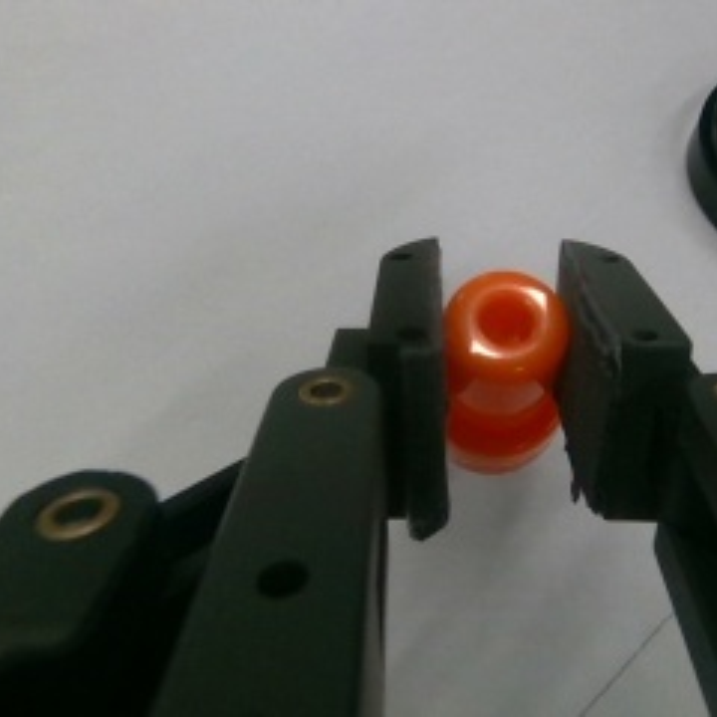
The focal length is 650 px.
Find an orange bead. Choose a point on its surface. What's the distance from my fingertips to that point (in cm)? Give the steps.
Where the fingertips would meet: at (482, 330), depth ≈ 10.8 cm
Orange bead: at (503, 312), depth ≈ 10.6 cm
Forward = object depth - fingertip depth = 10.6 - 10.8 = -0.2 cm
Right of the fingertips ≈ 0.3 cm
Down from the fingertips ≈ -0.3 cm
Total distance = sqrt(forward^2 + right^2 + down^2) = sqrt((-0.2)^2 + 0.3^2 + (-0.3)^2) = 0.5 cm
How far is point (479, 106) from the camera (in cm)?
18.0
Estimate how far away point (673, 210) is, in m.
0.165
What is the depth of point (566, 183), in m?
0.168
